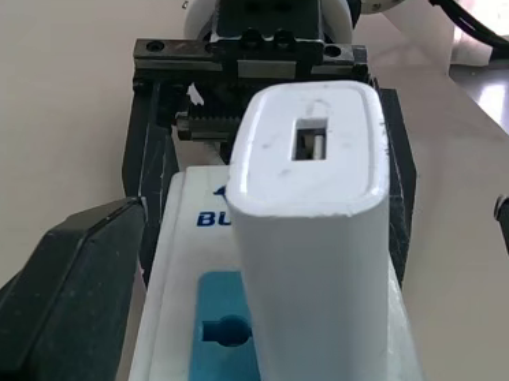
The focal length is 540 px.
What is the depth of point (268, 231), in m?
0.078
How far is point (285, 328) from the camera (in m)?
0.085
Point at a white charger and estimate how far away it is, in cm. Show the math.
Location: (312, 242)
Edges: (238, 247), (387, 247)
Size in pixels = 387 - 238 = 149 px
Physical size ~ 2.3 cm
Depth = focal length * physical size / size in pixels = 540 * 2.3 / 149 = 8.3 cm
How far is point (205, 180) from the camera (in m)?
0.144
